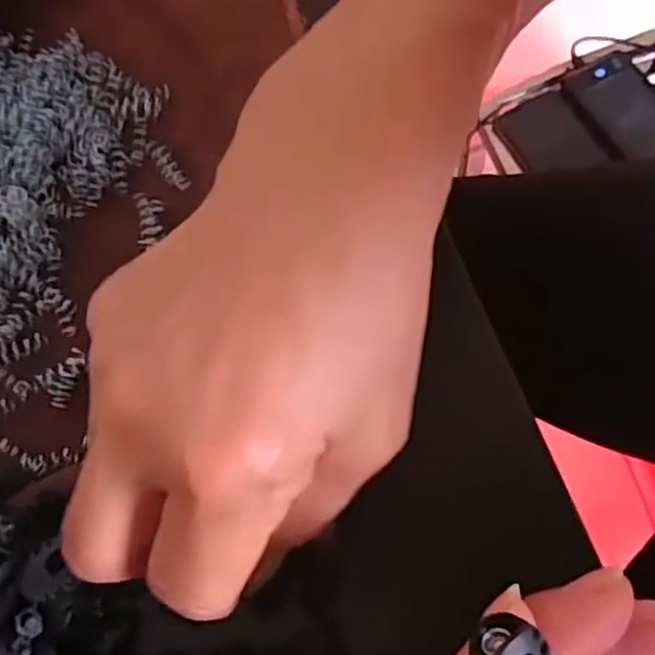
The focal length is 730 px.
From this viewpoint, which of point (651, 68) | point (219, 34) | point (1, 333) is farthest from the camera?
point (651, 68)

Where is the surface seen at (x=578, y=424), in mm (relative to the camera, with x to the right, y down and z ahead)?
(169, 66, 496)

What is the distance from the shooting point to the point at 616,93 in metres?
0.726

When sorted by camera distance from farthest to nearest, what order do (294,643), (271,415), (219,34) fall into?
(219,34) → (294,643) → (271,415)

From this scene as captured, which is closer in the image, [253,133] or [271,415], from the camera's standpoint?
[271,415]

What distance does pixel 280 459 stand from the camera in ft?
0.492

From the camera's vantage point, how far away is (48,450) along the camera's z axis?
0.245 meters

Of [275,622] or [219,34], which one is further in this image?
[219,34]

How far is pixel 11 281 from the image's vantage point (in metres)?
0.265

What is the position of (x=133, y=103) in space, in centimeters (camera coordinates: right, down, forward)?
(-7.7, -8.8, 28.5)

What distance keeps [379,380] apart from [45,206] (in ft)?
0.545

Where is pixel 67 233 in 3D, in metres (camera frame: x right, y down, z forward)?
(-0.097, -0.035, 0.270)

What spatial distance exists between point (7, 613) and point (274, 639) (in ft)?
0.260

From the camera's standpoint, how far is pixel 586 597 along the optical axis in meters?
0.171

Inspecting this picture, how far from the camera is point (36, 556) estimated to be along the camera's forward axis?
0.702 feet

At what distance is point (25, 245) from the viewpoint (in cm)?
26.7

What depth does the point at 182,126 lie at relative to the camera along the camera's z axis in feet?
0.922

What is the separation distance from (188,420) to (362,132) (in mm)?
82

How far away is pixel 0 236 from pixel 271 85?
13.5cm

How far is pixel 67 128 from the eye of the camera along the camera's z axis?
27.6cm

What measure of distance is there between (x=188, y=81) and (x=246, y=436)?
0.187 meters

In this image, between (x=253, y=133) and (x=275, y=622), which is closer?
(x=253, y=133)
